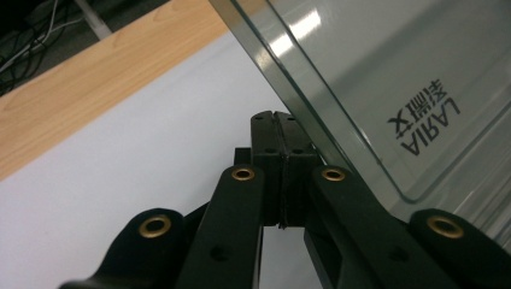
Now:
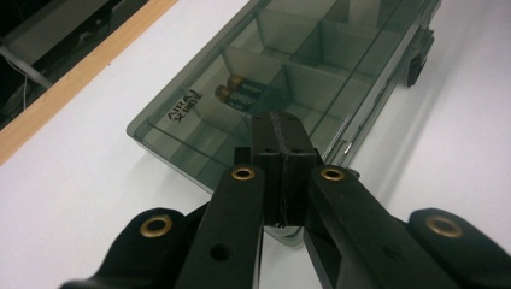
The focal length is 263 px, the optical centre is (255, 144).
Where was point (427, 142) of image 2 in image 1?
out of view
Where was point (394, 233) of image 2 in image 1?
on the gripper
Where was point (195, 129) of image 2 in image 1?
out of view
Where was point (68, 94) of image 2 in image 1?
[155, 46]
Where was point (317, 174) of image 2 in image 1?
on the gripper
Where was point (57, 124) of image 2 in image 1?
[148, 105]
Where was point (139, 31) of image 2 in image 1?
out of view
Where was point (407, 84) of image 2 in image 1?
out of view
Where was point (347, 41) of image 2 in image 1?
out of view
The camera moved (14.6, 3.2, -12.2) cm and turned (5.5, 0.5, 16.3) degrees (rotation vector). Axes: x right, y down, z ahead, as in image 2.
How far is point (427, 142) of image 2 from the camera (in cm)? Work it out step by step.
Match in image 1: out of view, so can't triangulate
Depth ~ 17.1 cm
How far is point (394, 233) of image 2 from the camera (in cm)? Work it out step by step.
Match in image 1: it moves with the camera, so can't triangulate
Depth ~ 5.6 cm
